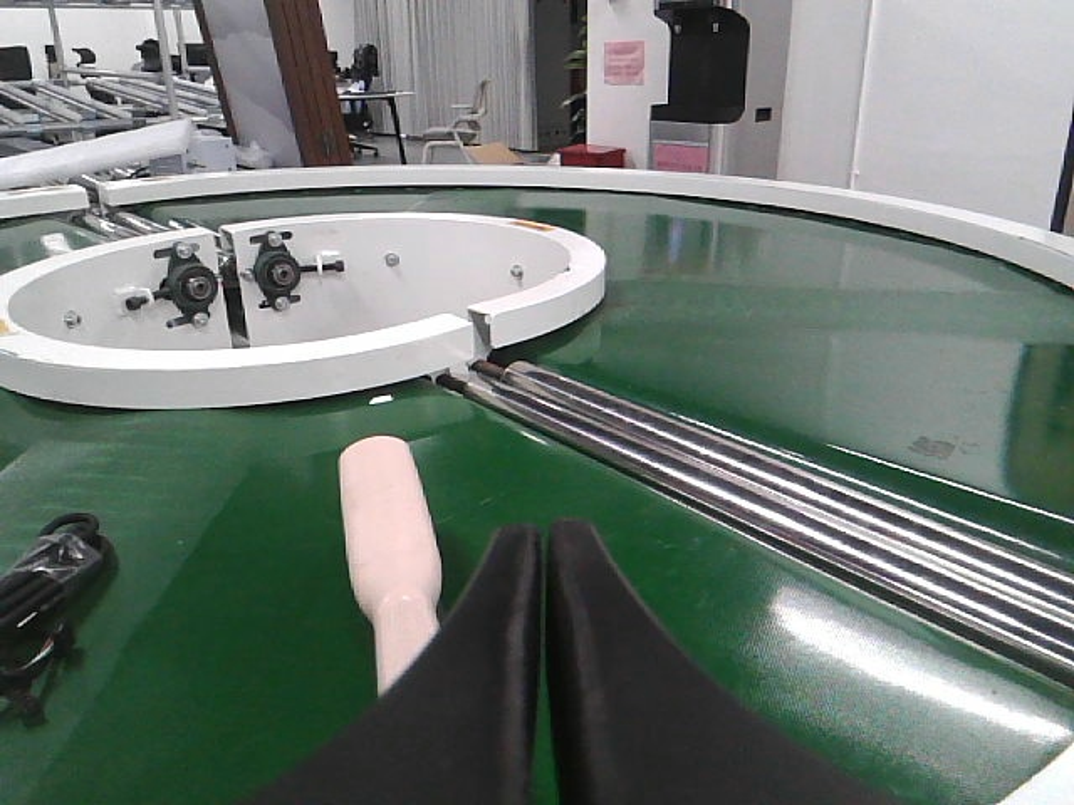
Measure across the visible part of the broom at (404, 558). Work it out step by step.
True size ≈ 3.7 cm
Endpoints: (349, 571), (438, 551)
Size in the image = √((438 − 349)² + (571 − 551)²) = 91 px
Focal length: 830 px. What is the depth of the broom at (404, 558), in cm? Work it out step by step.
Distance from the camera = focal length × true size ÷ size in the image = 830 × 3.7 ÷ 91 = 33.7 cm
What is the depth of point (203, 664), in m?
0.366
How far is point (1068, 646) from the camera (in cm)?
36.5
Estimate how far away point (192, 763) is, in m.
0.315
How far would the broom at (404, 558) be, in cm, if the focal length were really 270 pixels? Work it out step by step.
Distance from the camera = focal length × true size ÷ size in the image = 270 × 3.7 ÷ 91 = 11.0 cm
